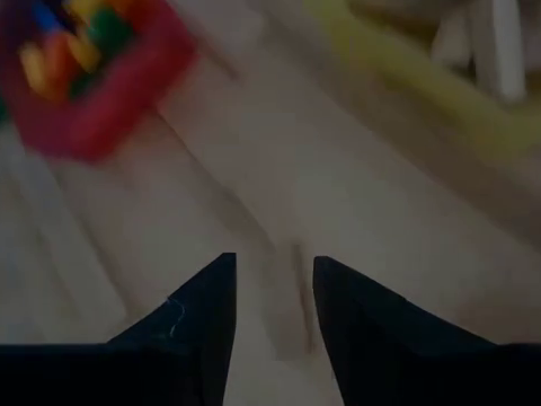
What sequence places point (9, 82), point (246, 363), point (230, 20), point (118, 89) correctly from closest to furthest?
point (246, 363), point (118, 89), point (230, 20), point (9, 82)

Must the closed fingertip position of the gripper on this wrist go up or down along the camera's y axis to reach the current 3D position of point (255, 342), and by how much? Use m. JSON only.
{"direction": "down", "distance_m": 0.082}

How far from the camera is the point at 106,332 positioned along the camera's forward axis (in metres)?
0.316

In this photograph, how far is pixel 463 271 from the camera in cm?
23.1

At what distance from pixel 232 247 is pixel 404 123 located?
6.16 inches

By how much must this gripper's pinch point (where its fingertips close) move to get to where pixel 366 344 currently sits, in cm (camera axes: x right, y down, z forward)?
(1.6, 0.9, -3.7)

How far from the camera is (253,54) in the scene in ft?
1.083

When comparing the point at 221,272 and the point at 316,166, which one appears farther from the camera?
the point at 316,166

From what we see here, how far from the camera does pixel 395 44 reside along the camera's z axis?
0.240 metres

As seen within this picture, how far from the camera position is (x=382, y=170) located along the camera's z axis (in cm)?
26.3

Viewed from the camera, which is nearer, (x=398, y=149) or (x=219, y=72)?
(x=398, y=149)

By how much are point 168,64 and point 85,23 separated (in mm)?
108

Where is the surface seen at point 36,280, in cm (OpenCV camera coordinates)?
(-24.6, 8.1, 36.5)

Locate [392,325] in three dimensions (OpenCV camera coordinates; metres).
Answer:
(0.021, 0.022, 0.066)

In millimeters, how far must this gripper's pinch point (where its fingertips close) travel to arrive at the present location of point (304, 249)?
162

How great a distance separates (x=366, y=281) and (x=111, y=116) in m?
0.323

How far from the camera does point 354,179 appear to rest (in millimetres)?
269

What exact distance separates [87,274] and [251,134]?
20.7 centimetres

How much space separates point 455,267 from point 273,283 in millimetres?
120

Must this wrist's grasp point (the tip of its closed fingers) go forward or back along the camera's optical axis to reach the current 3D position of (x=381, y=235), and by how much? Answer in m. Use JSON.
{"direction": "forward", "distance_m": 0.144}

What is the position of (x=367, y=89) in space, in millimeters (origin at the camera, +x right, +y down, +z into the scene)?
(73, -85, 282)

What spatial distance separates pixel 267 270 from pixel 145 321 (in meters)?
0.214

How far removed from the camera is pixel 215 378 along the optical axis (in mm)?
76

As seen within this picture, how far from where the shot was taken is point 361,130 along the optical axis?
276 millimetres

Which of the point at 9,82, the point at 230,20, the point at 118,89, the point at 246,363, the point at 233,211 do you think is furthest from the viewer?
the point at 9,82

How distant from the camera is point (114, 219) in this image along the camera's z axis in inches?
13.56

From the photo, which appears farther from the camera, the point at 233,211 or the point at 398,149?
the point at 233,211
